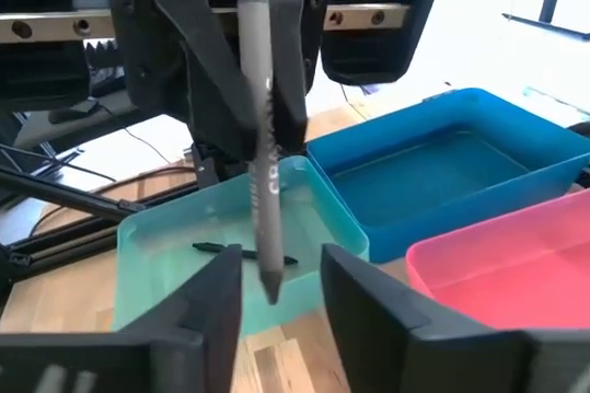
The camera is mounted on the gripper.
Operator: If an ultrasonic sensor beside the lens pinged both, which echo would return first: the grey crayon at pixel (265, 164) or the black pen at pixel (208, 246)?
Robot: the grey crayon
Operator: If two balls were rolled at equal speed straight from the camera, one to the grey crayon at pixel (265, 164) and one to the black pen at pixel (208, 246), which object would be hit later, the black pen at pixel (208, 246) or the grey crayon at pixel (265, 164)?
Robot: the black pen
